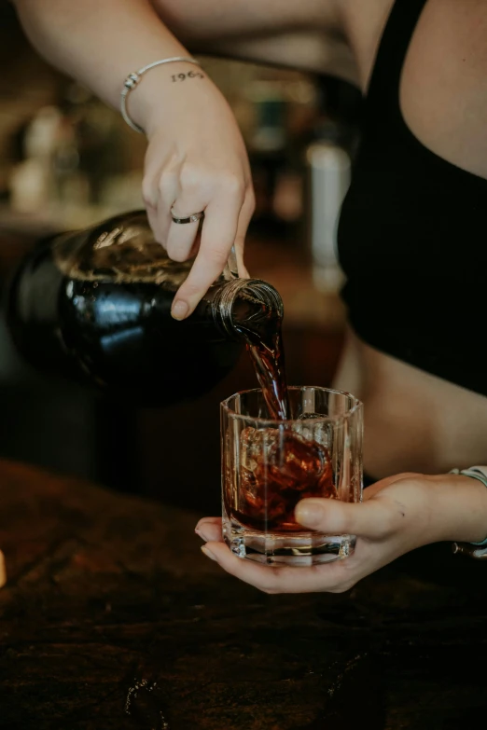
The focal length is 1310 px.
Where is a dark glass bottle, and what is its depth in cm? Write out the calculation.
Pixel: (123, 315)
Edge pixels: (11, 283), (241, 349)
Apparent size = √((241 − 11)² + (349 − 283)²) = 239 px
Actual size ≈ 15.2 cm
Distance = focal length × actual size ÷ apparent size = 1310 × 15.2 ÷ 239 = 83.3 cm
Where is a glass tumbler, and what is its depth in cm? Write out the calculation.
Pixel: (288, 472)
Edge pixels: (266, 563), (309, 388)
Apparent size = √((309 − 266)² + (563 − 388)²) = 180 px
Actual size ≈ 9.3 cm
Distance = focal length × actual size ÷ apparent size = 1310 × 9.3 ÷ 180 = 67.7 cm
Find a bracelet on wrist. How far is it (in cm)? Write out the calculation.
Pixel: (135, 81)
Edge pixels: (120, 111), (173, 56)
Apparent size = √((173 − 120)² + (111 − 56)²) = 76 px
Actual size ≈ 4.8 cm
Distance = focal length × actual size ÷ apparent size = 1310 × 4.8 ÷ 76 = 82.7 cm
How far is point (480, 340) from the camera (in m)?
0.827
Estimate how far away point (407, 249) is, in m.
0.848
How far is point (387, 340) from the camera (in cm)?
88.3
